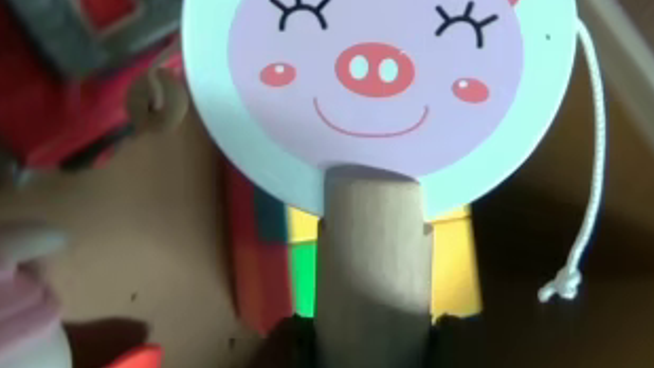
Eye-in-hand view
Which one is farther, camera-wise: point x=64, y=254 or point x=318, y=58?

point x=64, y=254

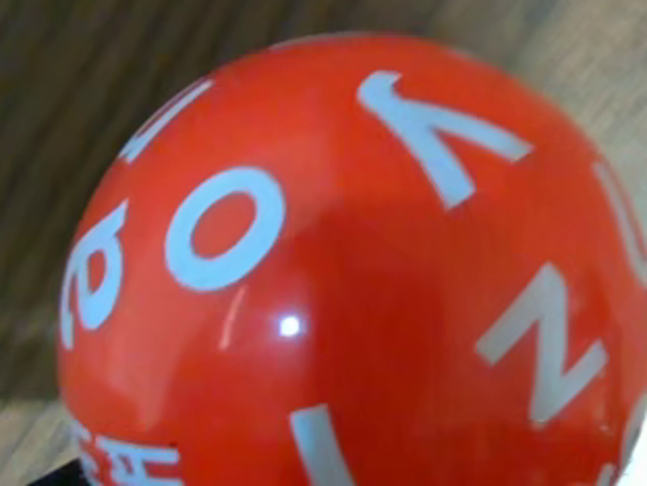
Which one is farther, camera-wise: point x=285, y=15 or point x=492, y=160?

point x=285, y=15

